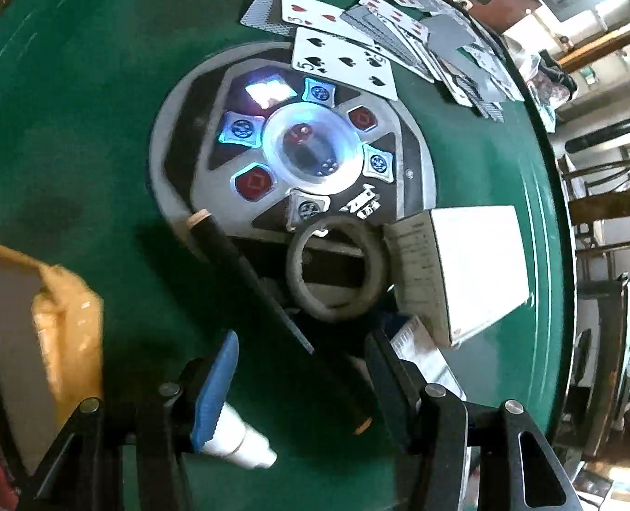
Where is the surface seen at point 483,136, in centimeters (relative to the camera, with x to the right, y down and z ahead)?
(15.9, -11.4, 21.7)

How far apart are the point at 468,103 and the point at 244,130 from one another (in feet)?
0.715

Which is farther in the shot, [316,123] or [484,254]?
[316,123]

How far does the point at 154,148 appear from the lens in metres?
0.116

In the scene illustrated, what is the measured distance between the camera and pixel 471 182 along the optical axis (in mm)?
195

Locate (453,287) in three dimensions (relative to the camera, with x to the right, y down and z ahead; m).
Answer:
(0.060, 0.013, 0.111)

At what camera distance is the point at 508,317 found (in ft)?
0.640

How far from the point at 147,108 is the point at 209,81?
1.48 inches

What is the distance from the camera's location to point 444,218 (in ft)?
0.373

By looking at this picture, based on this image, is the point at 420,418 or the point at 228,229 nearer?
the point at 420,418

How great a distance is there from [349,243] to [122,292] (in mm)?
112

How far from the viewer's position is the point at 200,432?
0.062m

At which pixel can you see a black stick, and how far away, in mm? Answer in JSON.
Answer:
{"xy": [257, 290], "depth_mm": 122}

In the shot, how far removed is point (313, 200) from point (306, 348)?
0.239 feet

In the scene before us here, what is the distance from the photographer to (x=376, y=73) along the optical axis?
17.5cm

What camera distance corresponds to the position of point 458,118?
0.205 m

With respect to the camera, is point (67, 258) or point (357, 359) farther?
point (357, 359)

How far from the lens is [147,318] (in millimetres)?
107
